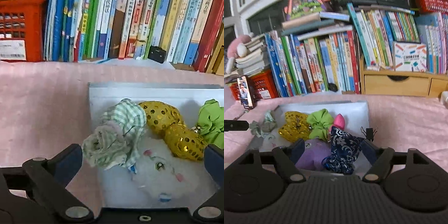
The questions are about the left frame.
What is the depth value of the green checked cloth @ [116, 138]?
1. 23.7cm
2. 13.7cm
1

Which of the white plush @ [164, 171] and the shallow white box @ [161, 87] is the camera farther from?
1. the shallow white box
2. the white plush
1

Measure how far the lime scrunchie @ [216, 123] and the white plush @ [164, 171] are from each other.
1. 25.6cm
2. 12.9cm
2

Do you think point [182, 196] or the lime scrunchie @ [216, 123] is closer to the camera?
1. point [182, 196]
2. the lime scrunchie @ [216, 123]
1

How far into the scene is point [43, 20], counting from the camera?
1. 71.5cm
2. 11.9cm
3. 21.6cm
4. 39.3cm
4

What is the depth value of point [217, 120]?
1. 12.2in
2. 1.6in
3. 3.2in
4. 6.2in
1

